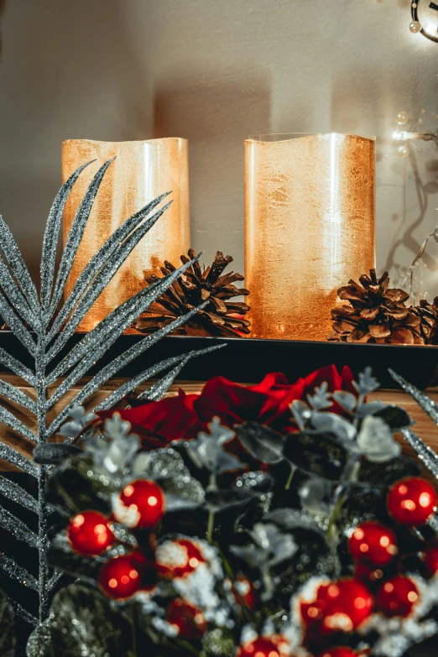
Can the hand, opened 5.4 centimeters, get around the glass candle holder at pixel (305,228)?
a) Yes
b) No
=> b)
I need the width of the pine cone at pixel (194,296).
a) 6.9 centimeters
b) 13.7 centimeters
=> a)
Estimate the distance from the camera to the glass candle holder at pixel (305,228).
a) 84.2 centimeters
b) 57.3 centimeters
=> b)
